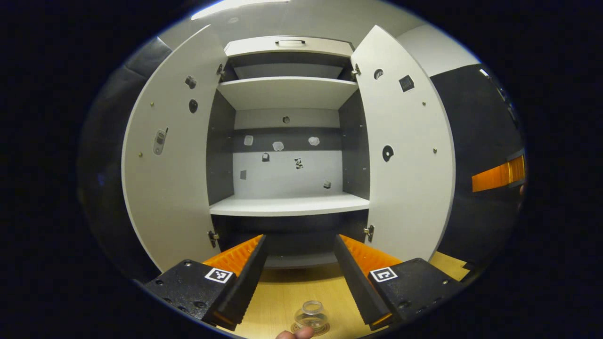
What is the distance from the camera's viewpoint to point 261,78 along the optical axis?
38.2cm

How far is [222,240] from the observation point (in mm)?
390

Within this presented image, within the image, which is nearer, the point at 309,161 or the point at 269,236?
the point at 269,236

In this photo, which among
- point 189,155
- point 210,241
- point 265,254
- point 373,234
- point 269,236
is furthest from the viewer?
point 269,236

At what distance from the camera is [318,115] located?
656 mm

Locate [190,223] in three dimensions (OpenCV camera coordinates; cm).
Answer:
(-24.1, 12.9, 24.5)

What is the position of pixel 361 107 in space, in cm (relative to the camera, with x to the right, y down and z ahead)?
(20.1, -24.4, 43.2)

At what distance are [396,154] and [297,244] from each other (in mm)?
459

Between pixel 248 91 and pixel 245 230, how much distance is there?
637mm

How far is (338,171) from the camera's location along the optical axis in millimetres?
676

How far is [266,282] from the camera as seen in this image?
0.387 metres

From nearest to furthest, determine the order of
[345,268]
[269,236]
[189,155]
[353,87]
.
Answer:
[345,268], [189,155], [353,87], [269,236]

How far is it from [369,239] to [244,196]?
1.673ft

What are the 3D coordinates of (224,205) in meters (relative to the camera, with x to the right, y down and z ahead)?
(-0.236, 0.117, 0.415)

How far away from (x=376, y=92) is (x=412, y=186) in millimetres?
275

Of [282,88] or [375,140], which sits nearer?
[375,140]

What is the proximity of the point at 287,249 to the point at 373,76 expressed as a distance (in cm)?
66.2

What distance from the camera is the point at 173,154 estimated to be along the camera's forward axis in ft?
0.686

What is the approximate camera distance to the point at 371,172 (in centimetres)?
38.2

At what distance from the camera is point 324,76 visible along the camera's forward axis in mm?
571

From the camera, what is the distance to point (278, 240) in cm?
51.4

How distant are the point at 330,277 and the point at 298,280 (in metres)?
0.114
